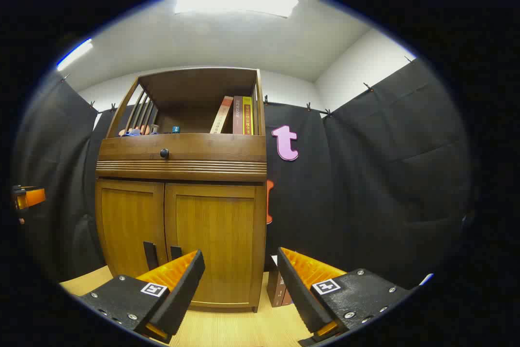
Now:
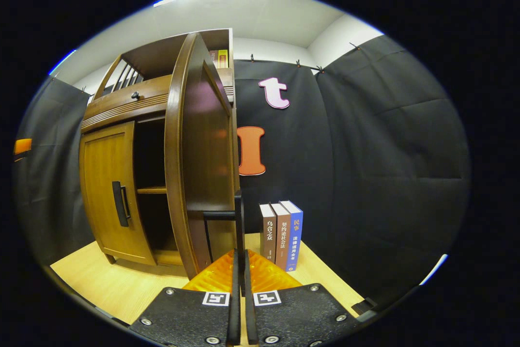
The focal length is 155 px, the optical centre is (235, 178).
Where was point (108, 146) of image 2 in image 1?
[133, 201]
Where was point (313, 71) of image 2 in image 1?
[322, 115]
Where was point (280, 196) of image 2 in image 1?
[285, 242]
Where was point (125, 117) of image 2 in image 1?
[153, 176]
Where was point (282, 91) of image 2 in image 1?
[292, 141]
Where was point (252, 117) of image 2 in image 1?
hidden
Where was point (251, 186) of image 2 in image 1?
hidden
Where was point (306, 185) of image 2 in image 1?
[307, 232]
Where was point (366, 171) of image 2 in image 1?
[363, 220]
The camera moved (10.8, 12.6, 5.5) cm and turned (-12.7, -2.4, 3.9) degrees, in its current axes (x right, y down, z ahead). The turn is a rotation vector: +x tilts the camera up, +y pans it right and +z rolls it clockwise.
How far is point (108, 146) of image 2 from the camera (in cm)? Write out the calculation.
Match in image 1: (133, 201)
Lens distortion: too large to triangulate
Estimated depth ≈ 34.9 cm
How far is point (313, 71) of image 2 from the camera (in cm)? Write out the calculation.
Match in image 1: (322, 115)
Lens distortion: too large to triangulate
Estimated depth ≈ 92.7 cm
